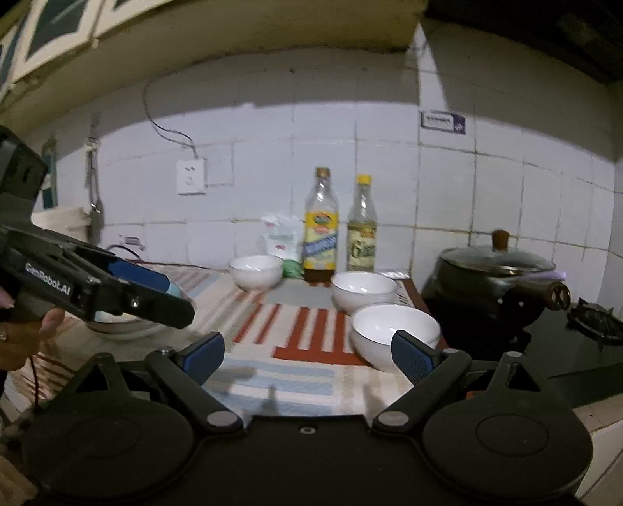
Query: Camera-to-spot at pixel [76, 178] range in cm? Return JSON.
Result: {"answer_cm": 75.8}
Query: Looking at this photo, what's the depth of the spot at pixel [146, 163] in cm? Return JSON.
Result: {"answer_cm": 71.2}
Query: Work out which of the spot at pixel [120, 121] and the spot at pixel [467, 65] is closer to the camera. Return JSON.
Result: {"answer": "spot at pixel [467, 65]"}
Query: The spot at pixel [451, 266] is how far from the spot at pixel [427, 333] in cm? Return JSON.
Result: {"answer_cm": 18.7}
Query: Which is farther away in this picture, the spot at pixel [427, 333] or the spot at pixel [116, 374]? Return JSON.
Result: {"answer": "spot at pixel [427, 333]"}
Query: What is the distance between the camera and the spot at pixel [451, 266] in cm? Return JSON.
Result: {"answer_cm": 48.9}
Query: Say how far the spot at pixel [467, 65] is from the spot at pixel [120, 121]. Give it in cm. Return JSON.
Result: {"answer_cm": 101.1}
